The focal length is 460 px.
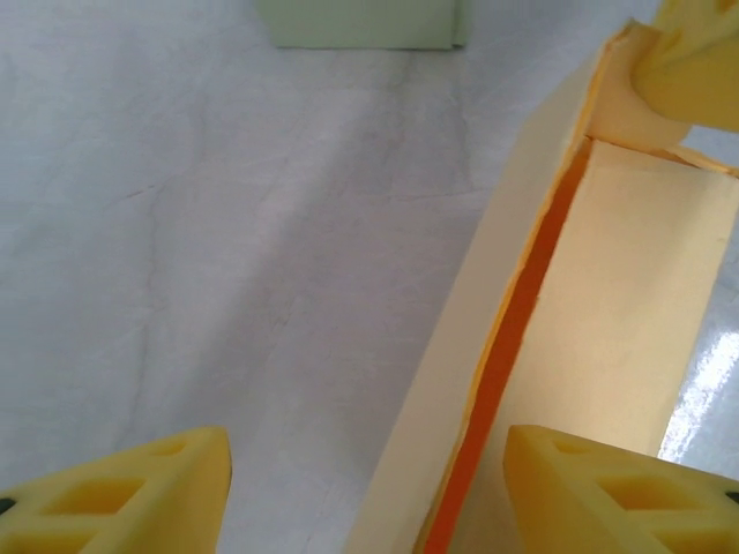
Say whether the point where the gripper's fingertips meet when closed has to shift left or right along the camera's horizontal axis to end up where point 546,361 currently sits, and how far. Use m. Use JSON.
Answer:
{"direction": "right", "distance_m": 0.042}

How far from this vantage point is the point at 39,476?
23.0cm

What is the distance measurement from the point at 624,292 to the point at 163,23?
290 mm

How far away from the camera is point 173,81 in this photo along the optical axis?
0.262m

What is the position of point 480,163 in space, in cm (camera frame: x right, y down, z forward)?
(6.0, -5.8, 22.9)

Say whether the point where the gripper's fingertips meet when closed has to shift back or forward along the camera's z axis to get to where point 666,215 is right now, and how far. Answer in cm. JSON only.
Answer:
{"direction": "forward", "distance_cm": 2.0}

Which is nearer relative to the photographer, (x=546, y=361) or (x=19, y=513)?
(x=19, y=513)

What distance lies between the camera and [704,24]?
80 millimetres

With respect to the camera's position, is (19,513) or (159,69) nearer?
(19,513)

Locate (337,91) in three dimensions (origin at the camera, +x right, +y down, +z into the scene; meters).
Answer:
(-0.014, -0.102, 0.247)

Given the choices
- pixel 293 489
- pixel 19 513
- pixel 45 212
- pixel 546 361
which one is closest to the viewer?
pixel 19 513

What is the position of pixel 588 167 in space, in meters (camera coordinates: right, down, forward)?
(0.056, -0.028, 0.112)

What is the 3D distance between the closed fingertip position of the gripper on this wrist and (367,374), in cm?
12.5

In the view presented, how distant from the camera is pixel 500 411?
0.102m

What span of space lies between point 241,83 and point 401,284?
0.147 m

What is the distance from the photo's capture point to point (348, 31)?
0.236 metres

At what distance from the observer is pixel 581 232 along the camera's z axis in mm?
110

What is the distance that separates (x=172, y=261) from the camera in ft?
0.792

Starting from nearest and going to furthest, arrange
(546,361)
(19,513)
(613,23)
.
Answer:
(19,513) → (546,361) → (613,23)

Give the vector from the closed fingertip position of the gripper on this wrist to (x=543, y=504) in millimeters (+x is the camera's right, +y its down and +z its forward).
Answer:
(29, 3, -18)

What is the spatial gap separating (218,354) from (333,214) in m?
0.092

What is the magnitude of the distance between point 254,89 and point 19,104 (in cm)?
15.0

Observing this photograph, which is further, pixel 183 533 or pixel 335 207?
pixel 335 207

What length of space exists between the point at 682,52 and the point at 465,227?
143mm

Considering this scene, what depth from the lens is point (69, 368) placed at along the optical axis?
0.238 meters

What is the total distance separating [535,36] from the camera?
0.778ft

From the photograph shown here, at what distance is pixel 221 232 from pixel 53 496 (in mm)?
188
